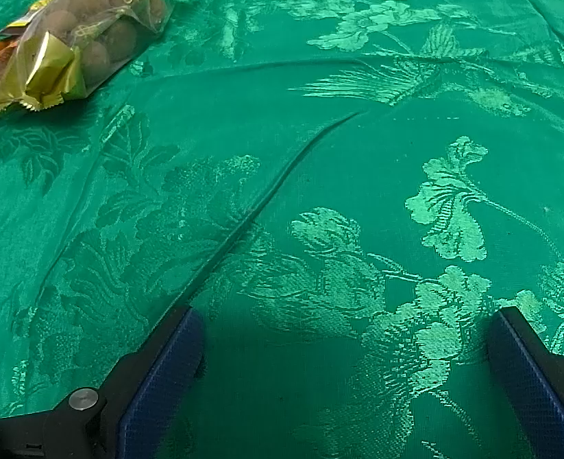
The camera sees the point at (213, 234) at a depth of 143 millimeters.
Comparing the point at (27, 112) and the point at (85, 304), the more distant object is the point at (27, 112).
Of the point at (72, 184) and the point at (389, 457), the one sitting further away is the point at (72, 184).
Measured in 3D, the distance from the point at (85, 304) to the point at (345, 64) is 154 millimeters.
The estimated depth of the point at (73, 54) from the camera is 168 millimeters.
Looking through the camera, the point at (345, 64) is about 189 millimeters away.
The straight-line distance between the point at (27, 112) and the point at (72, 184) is 83 millimeters.
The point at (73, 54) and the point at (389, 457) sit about 201 millimeters from each other.
